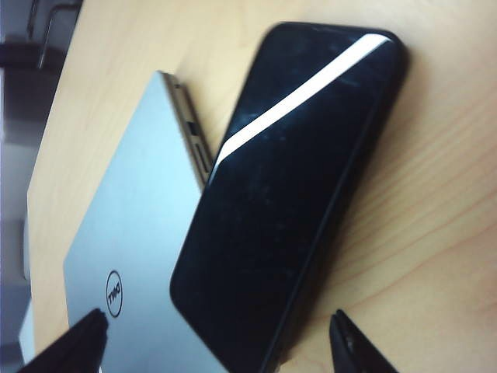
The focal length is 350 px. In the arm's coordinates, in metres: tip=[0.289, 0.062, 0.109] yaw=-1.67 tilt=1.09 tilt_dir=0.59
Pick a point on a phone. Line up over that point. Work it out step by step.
Phone: pixel (321, 85)
Spot straight below the gripper: (379, 305)
Gap right in the picture: about -0.008 m
Gap up in the picture: about 0.092 m
Picture right, in the arm's axes = (cos(yaw), sin(yaw)) = (cos(-1.67), sin(-1.67)) = (-0.099, -0.995)
Picture up, in the arm's axes = (-sin(yaw), cos(yaw)) = (0.995, -0.099)
Move = gap right * picture right + gap up * picture up = -0.008 * (-0.099, -0.995) + 0.092 * (0.995, -0.099) = (0.092, -0.001) m
Target = tip + move = (0.289, 0.062) + (0.092, -0.001) = (0.381, 0.061) m
Length of the move = sqrt(0.092^2 + (-0.001)^2) = 0.092 m
Lined up before moving (within 0.02 m)? 0.092 >= 0.02, so no
